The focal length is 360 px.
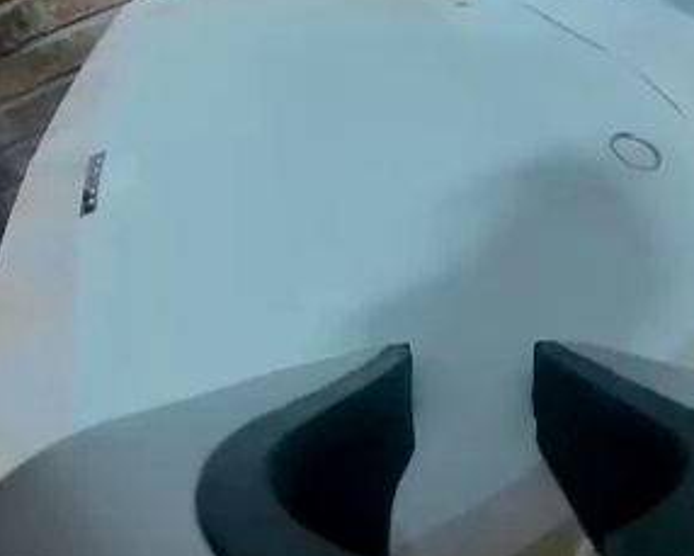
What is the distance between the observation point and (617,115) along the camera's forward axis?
15.5 cm

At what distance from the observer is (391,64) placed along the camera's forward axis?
0.705 ft

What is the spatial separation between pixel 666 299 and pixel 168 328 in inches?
7.61

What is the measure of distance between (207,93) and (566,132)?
230 millimetres

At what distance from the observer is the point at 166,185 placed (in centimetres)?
19.3

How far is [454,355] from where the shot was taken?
12.3 cm

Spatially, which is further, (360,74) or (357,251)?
(360,74)

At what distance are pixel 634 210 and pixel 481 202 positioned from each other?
7.1 cm

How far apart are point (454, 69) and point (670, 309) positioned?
0.611ft

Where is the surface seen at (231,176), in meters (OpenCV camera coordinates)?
(-0.060, -0.049, 0.187)

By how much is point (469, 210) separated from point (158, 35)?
34.2 cm

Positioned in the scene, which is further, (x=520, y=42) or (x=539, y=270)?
(x=520, y=42)

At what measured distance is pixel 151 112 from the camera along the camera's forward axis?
0.233m

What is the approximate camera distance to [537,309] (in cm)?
12.2

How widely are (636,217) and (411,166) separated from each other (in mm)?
108

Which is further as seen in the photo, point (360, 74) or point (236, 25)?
point (236, 25)

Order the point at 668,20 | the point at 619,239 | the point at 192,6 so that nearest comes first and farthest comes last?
the point at 619,239 < the point at 668,20 < the point at 192,6

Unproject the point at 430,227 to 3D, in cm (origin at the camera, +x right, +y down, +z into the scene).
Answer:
(3.4, -2.0, 14.9)

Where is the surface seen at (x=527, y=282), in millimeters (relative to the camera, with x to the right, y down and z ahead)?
(66, 4, 128)

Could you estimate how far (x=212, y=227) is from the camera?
17.3cm

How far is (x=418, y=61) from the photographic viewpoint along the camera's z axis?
21.1 cm

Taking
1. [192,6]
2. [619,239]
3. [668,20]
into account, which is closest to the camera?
[619,239]

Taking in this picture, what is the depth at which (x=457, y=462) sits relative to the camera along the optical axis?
11.6 centimetres
